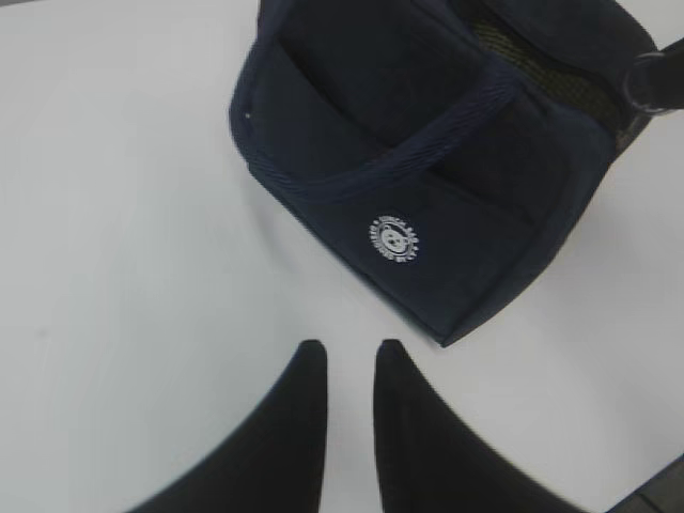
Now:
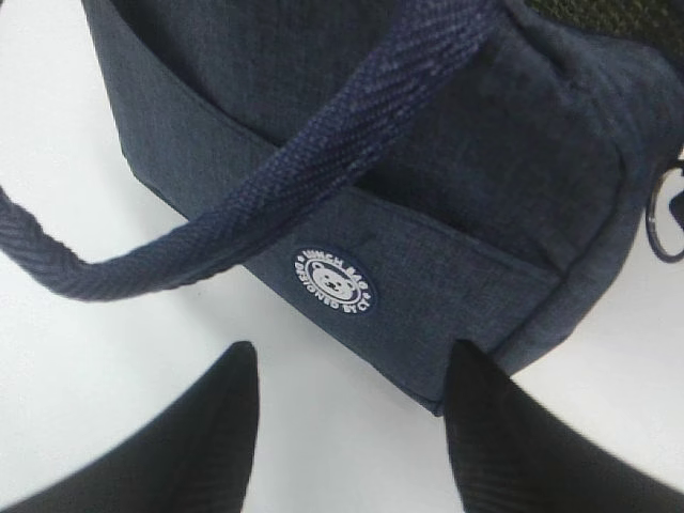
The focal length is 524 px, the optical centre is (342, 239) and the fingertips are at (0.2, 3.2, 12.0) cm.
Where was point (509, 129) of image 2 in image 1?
[517, 140]
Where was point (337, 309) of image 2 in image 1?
[392, 260]
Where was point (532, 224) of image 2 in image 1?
[522, 196]
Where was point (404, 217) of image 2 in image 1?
[451, 191]
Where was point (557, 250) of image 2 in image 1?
[535, 212]
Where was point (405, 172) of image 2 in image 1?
[459, 161]
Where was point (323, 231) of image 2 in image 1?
[397, 201]
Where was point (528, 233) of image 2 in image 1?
[519, 202]
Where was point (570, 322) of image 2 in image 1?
[540, 261]
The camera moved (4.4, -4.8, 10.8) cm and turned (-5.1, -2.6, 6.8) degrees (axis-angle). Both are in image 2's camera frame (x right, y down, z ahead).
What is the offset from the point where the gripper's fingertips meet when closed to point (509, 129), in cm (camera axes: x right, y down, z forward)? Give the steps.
In image 1: (517, 140)
Lens distortion: small
With the camera's turn undone = (517, 140) rotated by (5.1, 2.6, -6.8) degrees = (532, 66)
Parallax in y = 66 - 129 = -63 px
Pixels from centre = 66 - 239 = -173 px
Depth = (focal length · move down - pixels from centre · move ahead) / parallax = (524 · (-4.8) - (-173) · 10.8) / (-63) = (-2515.2 - (-1868.4)) / (-63) = -646.8 / (-63) = 10.3 cm
Right of the camera = (x - centre x) · depth / focal length = (509 - 342) · 10.3 / 524 = 3.3 cm
Down from the camera = (y - centre y) · depth / focal length = (129 - 239) · 10.3 / 524 = -2.2 cm
From the fingertips = (right, down, depth) - fingertips = (3.3, -2.2, 10.3) - (0.2, 3.2, 12.0) = (3.1, -5.4, -1.7) cm
Would closing now pinch that exact spot? no
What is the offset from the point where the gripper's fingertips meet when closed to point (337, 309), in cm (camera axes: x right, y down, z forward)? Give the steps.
In image 1: (392, 260)
Lens distortion: small
With the camera's turn undone = (392, 260) rotated by (5.1, 2.6, -6.8) degrees = (416, 206)
Parallax in y = 206 - 309 = -103 px
Pixels from centre = 206 - 239 = -33 px
Depth = (focal length · move down - pixels from centre · move ahead) / parallax = (524 · (-4.8) - (-33) · 10.8) / (-103) = (-2515.2 - (-356.4)) / (-103) = -2158.8 / (-103) = 21.0 cm
Right of the camera = (x - centre x) · depth / focal length = (337 - 342) · 21.0 / 524 = -0.2 cm
Down from the camera = (y - centre y) · depth / focal length = (309 - 239) · 21.0 / 524 = 2.8 cm
From the fingertips = (right, down, depth) - fingertips = (-0.2, 2.8, 21.0) - (0.2, 3.2, 12.0) = (-0.4, -0.4, 9.0) cm
Would closing now pinch that exact spot? no
